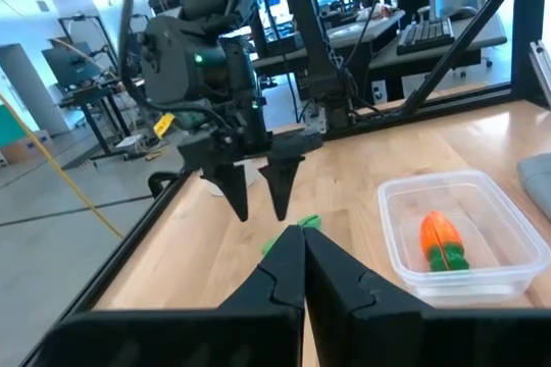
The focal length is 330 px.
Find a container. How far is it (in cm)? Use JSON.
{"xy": [507, 249], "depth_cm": 31.7}
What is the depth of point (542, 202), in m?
0.363
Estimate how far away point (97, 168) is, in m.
4.518
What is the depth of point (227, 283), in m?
0.411
